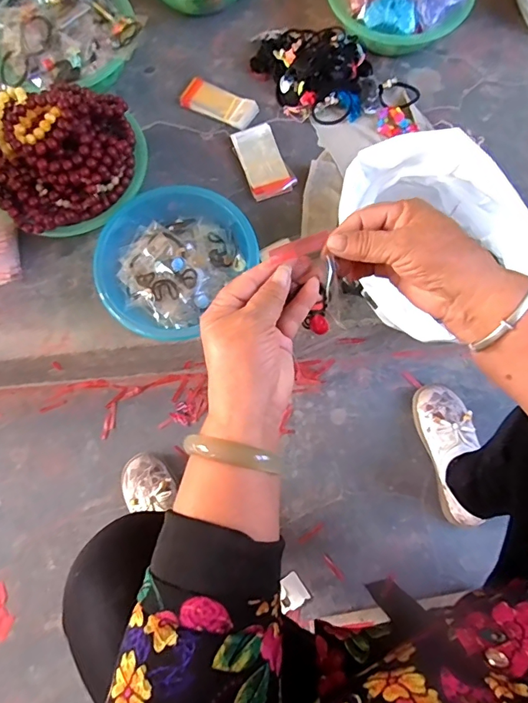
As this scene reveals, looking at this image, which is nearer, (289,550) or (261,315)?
(261,315)

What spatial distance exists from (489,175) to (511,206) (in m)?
0.05

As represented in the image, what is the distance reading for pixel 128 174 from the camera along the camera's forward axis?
65.0 centimetres

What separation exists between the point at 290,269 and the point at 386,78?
2.054ft

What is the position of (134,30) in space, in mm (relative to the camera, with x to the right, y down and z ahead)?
(-210, -520, 710)

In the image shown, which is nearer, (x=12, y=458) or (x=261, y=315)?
(x=261, y=315)

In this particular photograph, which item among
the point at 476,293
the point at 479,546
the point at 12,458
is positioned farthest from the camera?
the point at 12,458

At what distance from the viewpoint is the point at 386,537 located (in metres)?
0.75

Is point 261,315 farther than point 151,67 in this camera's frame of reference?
No

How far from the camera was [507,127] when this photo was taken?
2.360ft

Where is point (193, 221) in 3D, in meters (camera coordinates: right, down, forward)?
(-0.105, -0.193, 0.651)

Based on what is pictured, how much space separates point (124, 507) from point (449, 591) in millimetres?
569

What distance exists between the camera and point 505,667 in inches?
9.34

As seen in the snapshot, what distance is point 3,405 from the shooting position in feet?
2.75

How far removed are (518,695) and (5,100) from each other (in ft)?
2.63

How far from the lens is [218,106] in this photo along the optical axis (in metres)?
0.74

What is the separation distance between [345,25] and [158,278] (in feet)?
1.77

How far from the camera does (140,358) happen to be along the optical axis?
28.30 inches

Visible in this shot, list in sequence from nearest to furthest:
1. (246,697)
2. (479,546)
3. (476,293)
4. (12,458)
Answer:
(246,697), (476,293), (479,546), (12,458)

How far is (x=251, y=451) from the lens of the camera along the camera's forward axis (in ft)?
0.94

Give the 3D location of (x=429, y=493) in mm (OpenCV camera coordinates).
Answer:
(296, 254, 782)

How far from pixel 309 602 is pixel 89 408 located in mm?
520

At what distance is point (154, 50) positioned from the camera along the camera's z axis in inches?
31.18
